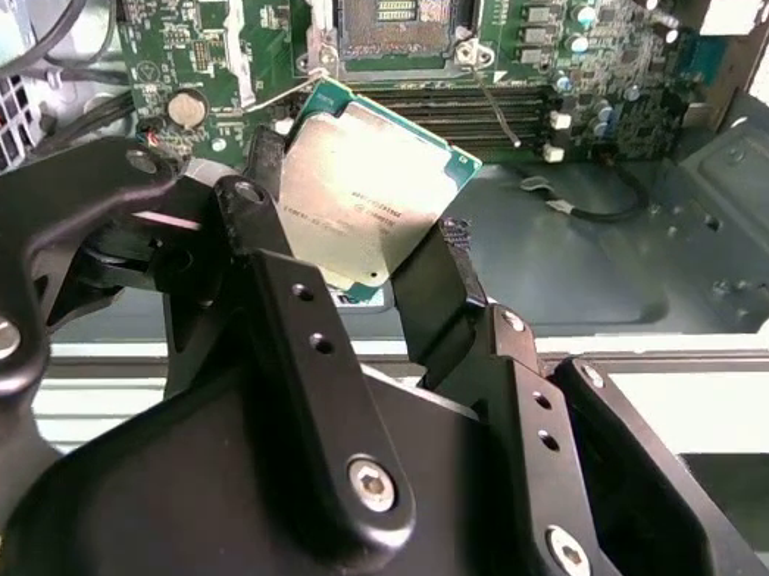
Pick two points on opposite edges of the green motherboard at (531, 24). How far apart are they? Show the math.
Physical span ≈ 30.7 cm
Endpoints: (119, 24), (765, 24)
Apparent span = 765 - 119 = 646 px
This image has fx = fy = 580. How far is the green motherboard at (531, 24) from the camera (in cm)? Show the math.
Distance from the camera = focal length × physical span / apparent span = 580 × 30.7 / 646 = 27.6 cm
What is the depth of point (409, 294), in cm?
15.0
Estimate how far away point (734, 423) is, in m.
0.235
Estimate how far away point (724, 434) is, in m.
0.238
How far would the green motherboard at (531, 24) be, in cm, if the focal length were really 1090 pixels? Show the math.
Distance from the camera = focal length × physical span / apparent span = 1090 × 30.7 / 646 = 51.8 cm
